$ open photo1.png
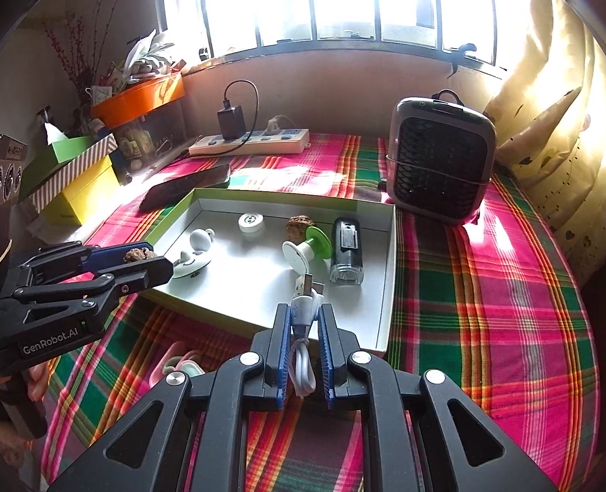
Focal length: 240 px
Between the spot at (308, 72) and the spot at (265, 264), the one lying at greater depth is the spot at (308, 72).
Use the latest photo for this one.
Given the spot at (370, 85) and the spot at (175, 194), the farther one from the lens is the spot at (370, 85).
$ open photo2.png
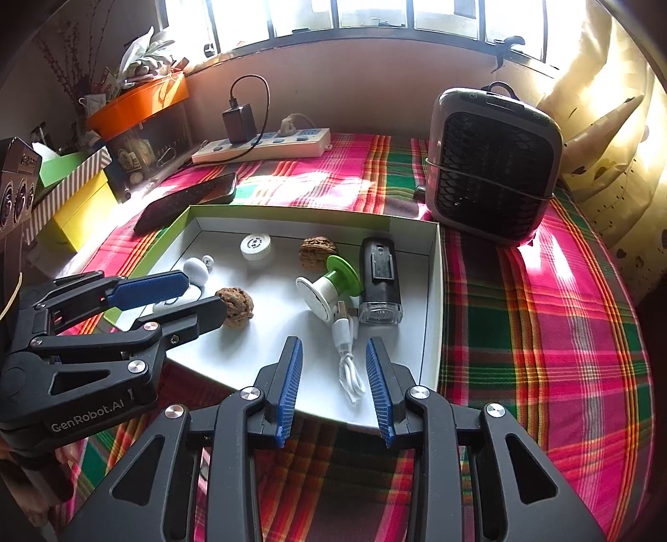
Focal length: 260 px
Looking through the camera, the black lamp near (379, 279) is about sixteen centimetres away.
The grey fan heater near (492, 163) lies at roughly sixteen centimetres from the camera.
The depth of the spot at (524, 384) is thirteen centimetres.
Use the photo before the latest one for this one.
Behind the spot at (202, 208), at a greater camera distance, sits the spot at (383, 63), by eight centimetres.
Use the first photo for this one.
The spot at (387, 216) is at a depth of twenty-three centimetres.
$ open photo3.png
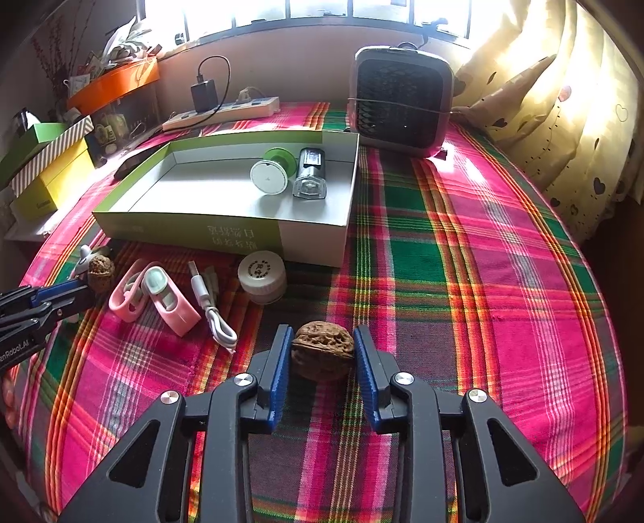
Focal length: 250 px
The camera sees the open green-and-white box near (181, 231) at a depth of sixteen centimetres.
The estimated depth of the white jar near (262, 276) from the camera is thirteen centimetres.
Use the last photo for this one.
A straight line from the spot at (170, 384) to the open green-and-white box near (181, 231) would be ten centimetres long.
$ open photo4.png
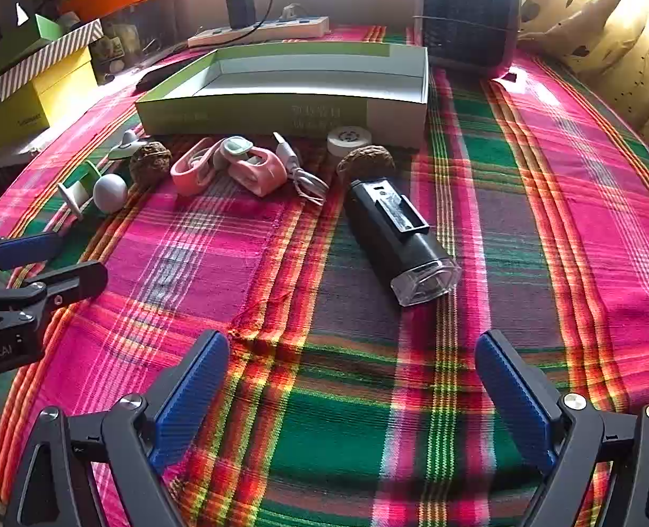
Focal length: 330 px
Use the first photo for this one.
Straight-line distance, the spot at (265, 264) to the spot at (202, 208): fourteen centimetres.
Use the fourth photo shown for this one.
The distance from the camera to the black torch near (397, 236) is thirteen centimetres.
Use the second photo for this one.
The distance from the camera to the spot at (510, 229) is eighteen centimetres.
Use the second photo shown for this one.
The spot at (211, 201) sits twenty-eight centimetres from the camera.
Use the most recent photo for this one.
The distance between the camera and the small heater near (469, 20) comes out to twenty-five centimetres.
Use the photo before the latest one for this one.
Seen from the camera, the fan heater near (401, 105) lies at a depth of twenty-one centimetres.
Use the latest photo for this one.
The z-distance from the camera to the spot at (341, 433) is ten centimetres.
